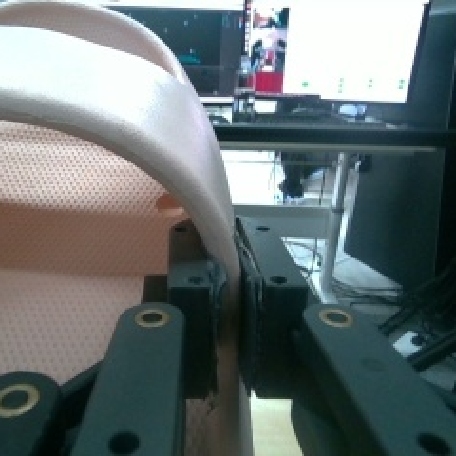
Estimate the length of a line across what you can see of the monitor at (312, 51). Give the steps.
Actual span: about 57.5 cm
Edges: (246, 51), (417, 51)
Apparent span = 417 - 246 = 171 px
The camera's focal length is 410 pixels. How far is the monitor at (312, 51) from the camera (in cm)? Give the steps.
Depth = focal length * actual span / apparent span = 410 * 57.5 / 171 = 137.9 cm
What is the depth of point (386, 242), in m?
1.62
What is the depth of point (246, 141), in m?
0.98
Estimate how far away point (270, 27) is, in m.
1.49
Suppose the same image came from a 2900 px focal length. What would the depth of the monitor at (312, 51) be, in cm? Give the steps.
Depth = focal length * actual span / apparent span = 2900 * 57.5 / 171 = 975.1 cm
